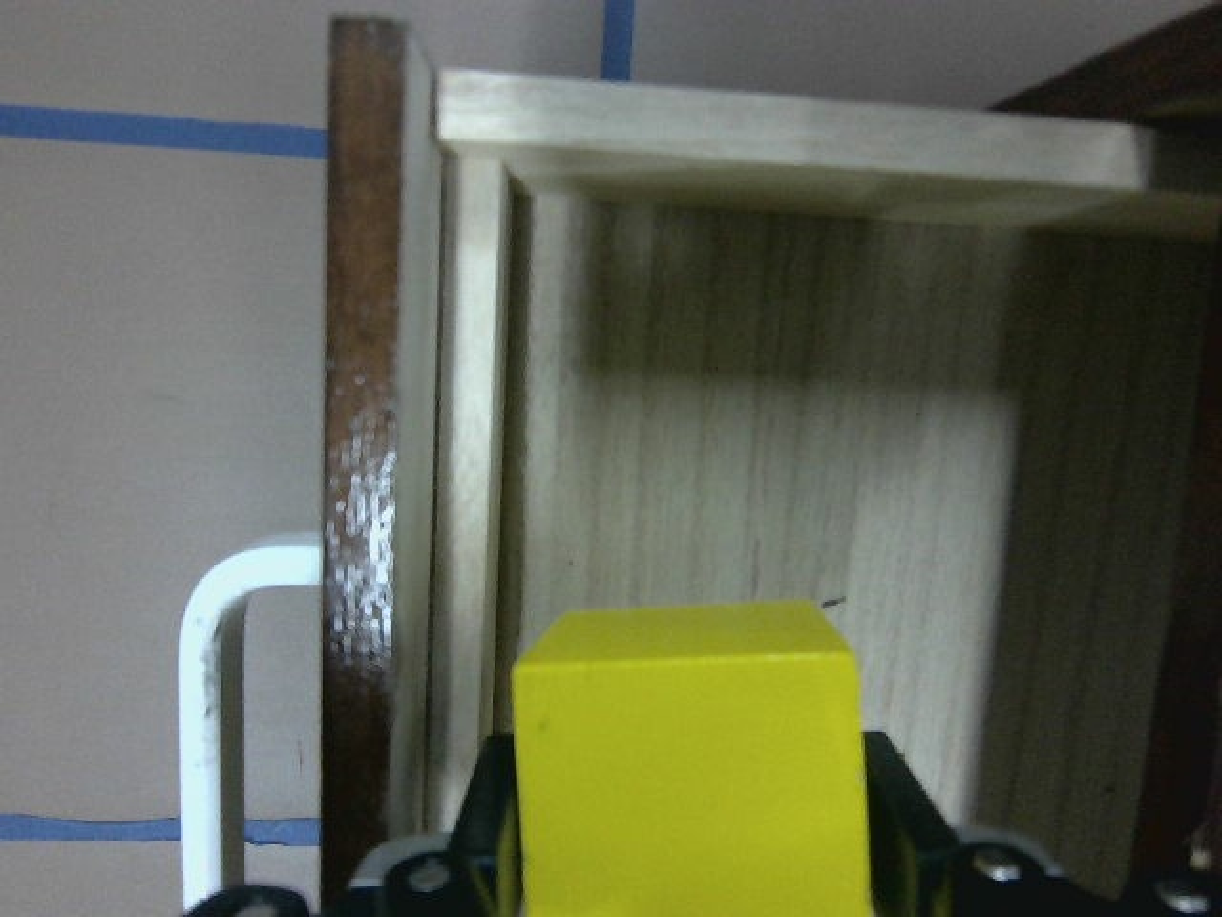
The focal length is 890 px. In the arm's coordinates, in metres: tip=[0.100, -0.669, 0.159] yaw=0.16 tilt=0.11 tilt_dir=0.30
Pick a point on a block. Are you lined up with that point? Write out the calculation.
Block: pixel (694, 772)
Spot straight below the gripper: (684, 779)
Gap right in the picture ~ -0.004 m
Gap up in the picture ~ 0.017 m
Picture right, in the arm's axes = (cos(yaw), sin(yaw)) = (cos(0.16), sin(0.16)) = (0.987, 0.159)
Picture up, in the arm's axes = (-sin(yaw), cos(yaw)) = (-0.159, 0.987)
Move = gap right * picture right + gap up * picture up = -0.004 * (0.987, 0.159) + 0.017 * (-0.159, 0.987) = (-0.007, 0.016) m
Target = tip + move = (0.100, -0.669) + (-0.007, 0.016) = (0.093, -0.653) m
Length of the move = sqrt((-0.007)**2 + 0.016**2) = 0.017 m
Lined up (within 0.02 m)? 0.017 < 0.02, so yes
